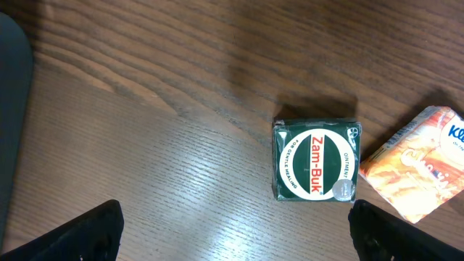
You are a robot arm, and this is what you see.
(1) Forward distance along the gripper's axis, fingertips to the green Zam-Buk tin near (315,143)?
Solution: 8.0 cm
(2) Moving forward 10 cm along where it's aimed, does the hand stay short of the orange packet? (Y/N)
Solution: N
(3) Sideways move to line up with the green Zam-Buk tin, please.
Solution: 6.0 cm to the right
